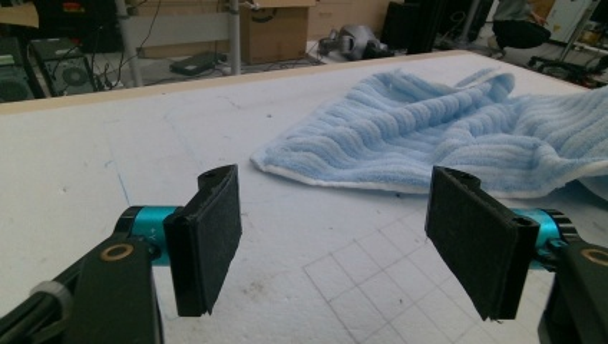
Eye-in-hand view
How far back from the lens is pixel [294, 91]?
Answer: ~38.1 cm.
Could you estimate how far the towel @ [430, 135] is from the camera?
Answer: ~29.5 cm.
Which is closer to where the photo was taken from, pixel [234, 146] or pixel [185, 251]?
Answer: Pixel [185, 251].
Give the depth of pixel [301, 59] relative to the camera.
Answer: ~250.3 cm.
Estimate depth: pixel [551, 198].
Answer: ~24.8 cm.
